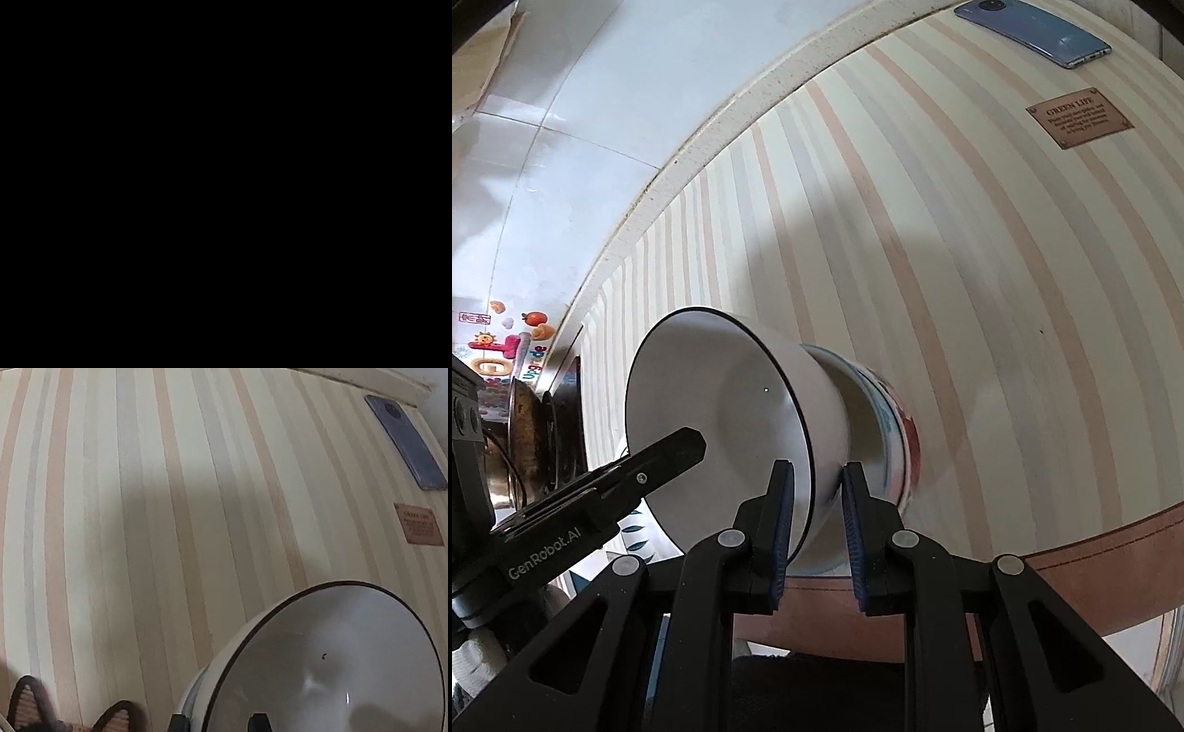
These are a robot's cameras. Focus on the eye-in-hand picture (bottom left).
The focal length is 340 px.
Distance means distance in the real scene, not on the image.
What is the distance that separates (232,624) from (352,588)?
0.124 m

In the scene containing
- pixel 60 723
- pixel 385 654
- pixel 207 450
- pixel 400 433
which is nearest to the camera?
pixel 385 654

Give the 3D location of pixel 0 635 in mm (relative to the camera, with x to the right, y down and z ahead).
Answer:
(-155, 50, 192)

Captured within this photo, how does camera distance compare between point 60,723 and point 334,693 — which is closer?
point 334,693

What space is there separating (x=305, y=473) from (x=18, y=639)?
282mm

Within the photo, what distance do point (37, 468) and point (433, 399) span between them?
0.582 metres

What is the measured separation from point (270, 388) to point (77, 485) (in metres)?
0.240

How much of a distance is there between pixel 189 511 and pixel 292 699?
6.61 inches

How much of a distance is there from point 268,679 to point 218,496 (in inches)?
6.76

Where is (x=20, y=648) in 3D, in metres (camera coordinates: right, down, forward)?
(-0.139, 0.059, 0.193)

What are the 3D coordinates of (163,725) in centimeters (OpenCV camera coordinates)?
(-4.1, 11.5, 20.0)

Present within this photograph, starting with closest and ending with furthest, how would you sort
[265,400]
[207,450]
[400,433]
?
[207,450] < [265,400] < [400,433]

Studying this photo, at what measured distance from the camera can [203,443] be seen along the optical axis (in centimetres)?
29.8

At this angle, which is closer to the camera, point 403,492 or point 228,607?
point 228,607

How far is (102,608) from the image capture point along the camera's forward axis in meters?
0.219

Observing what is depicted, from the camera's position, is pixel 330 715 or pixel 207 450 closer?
pixel 330 715

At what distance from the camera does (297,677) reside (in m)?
0.145

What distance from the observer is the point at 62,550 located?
8.94 inches

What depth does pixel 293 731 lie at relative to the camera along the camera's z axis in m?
0.139

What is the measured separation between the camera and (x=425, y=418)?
19.35 inches

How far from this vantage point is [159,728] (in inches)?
7.81

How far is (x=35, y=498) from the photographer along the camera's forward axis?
237mm

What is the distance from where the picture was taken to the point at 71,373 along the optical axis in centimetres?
30.0
